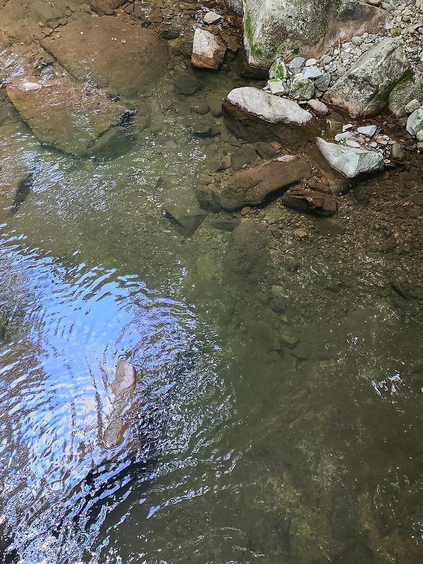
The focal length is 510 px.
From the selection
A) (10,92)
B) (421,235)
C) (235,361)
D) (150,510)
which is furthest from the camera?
(10,92)

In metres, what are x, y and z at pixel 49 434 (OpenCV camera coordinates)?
(-1.11, 1.03, 3.45)

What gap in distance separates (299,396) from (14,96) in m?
4.33

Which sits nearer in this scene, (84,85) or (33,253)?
(33,253)

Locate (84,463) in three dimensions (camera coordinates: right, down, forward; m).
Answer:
(-0.83, 1.17, 3.33)

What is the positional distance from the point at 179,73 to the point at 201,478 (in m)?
4.36

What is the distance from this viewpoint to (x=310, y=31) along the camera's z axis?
543 centimetres

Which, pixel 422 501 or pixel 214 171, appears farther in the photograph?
pixel 214 171

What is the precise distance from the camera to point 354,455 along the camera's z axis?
3.44m

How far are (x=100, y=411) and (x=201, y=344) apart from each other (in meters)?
0.89

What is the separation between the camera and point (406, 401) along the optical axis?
3.65 m

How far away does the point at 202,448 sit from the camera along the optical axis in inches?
135

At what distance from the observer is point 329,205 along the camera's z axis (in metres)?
4.61

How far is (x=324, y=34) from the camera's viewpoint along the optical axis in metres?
5.50

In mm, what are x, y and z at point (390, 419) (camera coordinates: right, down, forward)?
(1189, 906, 3580)

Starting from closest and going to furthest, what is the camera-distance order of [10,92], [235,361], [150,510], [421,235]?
[150,510], [235,361], [421,235], [10,92]

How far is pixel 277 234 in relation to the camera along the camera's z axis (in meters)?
4.52

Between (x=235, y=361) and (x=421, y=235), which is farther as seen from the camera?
(x=421, y=235)

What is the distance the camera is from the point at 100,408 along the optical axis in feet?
11.7

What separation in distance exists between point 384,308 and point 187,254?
1641mm

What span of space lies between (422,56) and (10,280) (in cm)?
462

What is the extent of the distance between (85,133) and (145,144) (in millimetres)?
653

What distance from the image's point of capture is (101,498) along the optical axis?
3.22 meters
